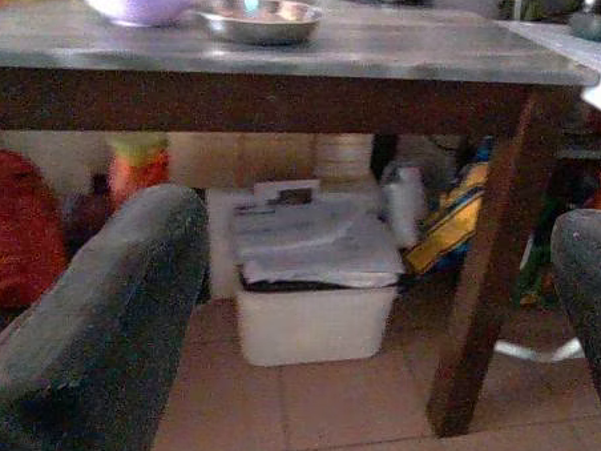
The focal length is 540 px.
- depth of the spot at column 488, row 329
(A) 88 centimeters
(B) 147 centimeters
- A
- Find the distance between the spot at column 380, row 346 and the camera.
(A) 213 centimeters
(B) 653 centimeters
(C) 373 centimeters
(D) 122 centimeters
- D
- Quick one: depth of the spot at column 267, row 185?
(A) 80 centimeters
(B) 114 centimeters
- B
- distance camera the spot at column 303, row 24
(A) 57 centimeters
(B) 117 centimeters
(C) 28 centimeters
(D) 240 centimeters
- A
